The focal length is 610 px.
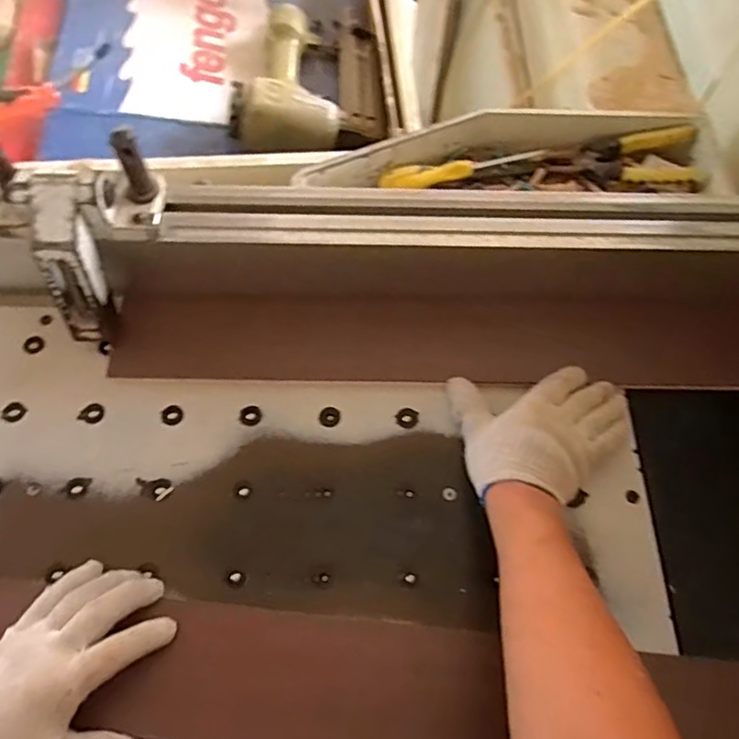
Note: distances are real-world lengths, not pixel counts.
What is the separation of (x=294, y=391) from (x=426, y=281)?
198 millimetres

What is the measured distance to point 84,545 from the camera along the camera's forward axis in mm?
539

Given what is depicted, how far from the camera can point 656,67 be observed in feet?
2.949

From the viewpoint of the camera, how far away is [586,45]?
34.93 inches

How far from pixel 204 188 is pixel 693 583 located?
0.728 m

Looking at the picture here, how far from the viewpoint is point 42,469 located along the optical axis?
1.875ft

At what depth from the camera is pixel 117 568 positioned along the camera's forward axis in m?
0.530

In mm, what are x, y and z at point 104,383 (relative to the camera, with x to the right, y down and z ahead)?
(-266, 14, 609)

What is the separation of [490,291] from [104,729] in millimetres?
536

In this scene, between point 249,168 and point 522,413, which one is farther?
point 249,168

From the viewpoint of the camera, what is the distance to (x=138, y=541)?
54.5cm

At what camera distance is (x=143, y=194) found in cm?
57.2

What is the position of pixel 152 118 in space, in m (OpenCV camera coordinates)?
(-0.286, -0.331, 0.799)

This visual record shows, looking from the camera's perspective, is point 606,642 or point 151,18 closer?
point 606,642

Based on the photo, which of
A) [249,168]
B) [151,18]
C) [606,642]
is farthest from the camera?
[151,18]

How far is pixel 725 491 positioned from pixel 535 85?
0.664 m

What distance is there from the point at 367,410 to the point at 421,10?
1528 mm

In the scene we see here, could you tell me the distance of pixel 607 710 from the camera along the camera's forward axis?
0.351 metres

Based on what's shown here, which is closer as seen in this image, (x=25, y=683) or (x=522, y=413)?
(x=25, y=683)

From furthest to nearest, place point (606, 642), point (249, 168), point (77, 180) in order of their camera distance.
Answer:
point (249, 168) → point (77, 180) → point (606, 642)

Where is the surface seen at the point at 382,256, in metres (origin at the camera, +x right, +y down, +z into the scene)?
(0.015, -0.128, 0.684)

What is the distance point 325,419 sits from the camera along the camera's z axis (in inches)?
23.80

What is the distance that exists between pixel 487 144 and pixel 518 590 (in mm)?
532
